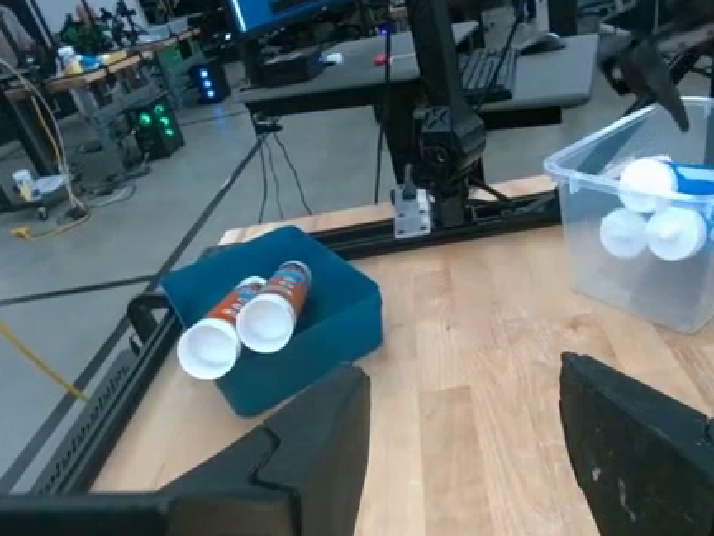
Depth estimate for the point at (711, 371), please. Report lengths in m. 0.428 metres.
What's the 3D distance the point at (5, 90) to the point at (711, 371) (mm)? 4595 millimetres.
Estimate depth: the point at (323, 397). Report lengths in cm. 8.5 centimetres.
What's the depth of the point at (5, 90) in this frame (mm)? 3915 millimetres.
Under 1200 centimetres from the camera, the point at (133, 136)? Yes.
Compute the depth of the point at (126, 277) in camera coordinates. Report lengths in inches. 115.0 inches.
